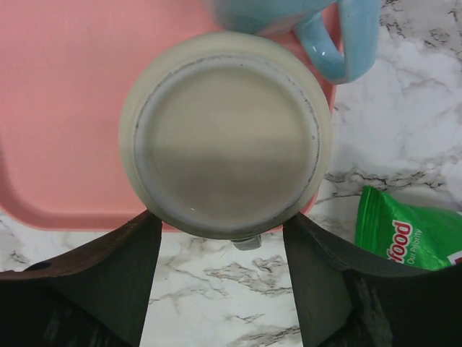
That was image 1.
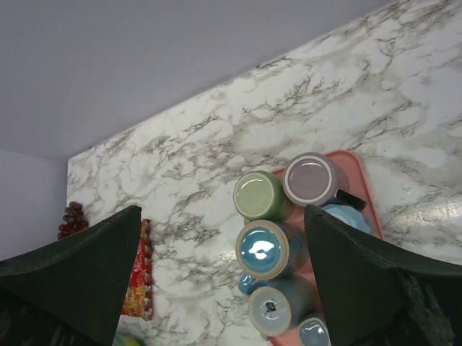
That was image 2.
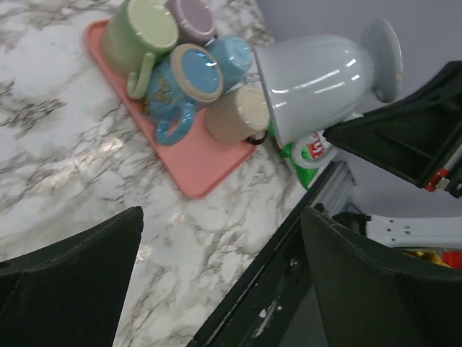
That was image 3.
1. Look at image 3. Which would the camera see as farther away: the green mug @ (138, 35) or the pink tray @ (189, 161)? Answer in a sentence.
The more distant is the pink tray.
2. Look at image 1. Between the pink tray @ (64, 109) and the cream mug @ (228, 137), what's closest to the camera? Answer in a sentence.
That's the cream mug.
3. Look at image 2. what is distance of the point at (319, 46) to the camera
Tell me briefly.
Roughly 21.4 inches.
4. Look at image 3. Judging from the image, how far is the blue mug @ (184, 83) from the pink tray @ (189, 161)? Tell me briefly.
About 6.0 inches apart.
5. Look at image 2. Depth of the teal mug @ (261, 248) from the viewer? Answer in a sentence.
It's 15.7 inches away.
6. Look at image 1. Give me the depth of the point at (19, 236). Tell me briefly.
Somewhere near 8.4 inches.
